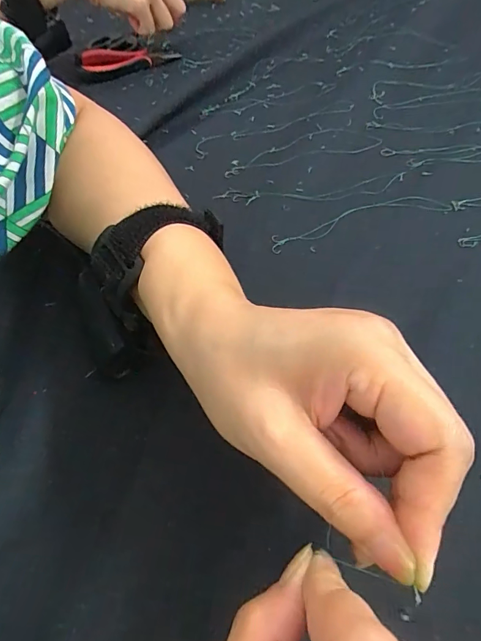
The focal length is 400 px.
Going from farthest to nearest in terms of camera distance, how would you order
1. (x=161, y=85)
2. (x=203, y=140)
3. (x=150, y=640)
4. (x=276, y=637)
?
(x=161, y=85) → (x=203, y=140) → (x=150, y=640) → (x=276, y=637)

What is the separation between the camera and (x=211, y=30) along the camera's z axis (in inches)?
20.12

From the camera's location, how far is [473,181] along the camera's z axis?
32.5 cm

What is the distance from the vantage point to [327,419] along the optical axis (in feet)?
0.464

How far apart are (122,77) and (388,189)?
0.334m

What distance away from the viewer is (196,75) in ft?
1.466

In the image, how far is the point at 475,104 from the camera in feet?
1.261

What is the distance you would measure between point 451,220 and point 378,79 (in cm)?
20.9

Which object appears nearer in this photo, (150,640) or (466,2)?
(150,640)

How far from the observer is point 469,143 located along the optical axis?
0.354 m

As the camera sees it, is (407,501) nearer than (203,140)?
Yes

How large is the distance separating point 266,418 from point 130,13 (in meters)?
0.478

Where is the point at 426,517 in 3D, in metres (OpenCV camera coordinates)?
(0.057, 0.059, 0.120)

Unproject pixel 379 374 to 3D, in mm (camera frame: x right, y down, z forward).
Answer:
(45, 17, 126)

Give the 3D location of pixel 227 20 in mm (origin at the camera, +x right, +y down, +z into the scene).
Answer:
(-15, -401, 521)

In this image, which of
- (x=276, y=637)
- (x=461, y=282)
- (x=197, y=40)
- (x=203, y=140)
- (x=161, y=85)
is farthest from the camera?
(x=197, y=40)

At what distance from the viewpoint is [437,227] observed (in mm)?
303

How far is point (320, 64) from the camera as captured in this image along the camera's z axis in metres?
0.450

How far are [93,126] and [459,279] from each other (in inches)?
10.68

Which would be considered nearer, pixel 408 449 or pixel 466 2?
pixel 408 449

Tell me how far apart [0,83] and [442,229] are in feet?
0.995

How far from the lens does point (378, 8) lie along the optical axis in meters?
0.504

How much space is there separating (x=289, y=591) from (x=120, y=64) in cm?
52.1
